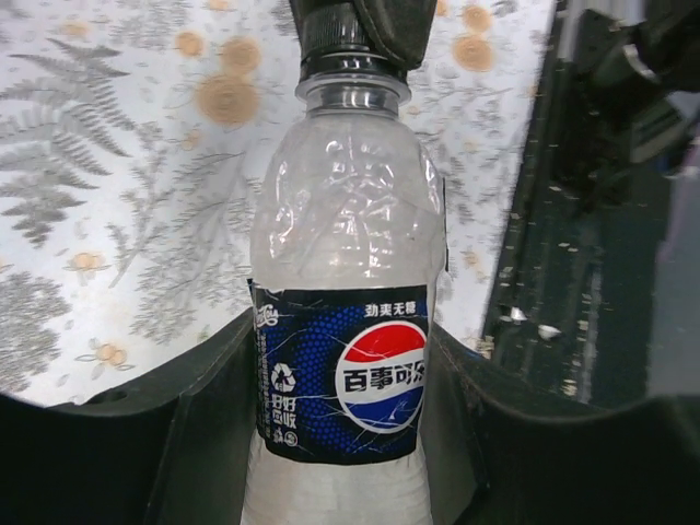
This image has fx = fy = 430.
The blue label less wide than 2 cm? Return a boolean.
false

I'd like the distance from the camera to the blue label.
9.6 cm

